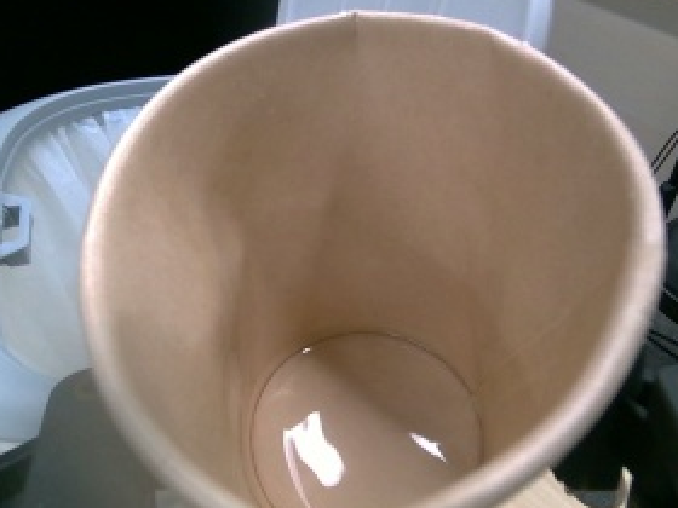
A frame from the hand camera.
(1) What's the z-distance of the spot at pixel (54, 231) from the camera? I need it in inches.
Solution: 9.8
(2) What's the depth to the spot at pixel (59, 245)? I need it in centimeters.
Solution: 24.9
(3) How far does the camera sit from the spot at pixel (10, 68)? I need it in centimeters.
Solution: 133.1
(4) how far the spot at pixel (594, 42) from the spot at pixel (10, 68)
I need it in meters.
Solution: 1.516
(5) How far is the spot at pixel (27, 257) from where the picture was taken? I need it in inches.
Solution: 7.6
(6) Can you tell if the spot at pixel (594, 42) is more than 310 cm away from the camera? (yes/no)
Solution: no
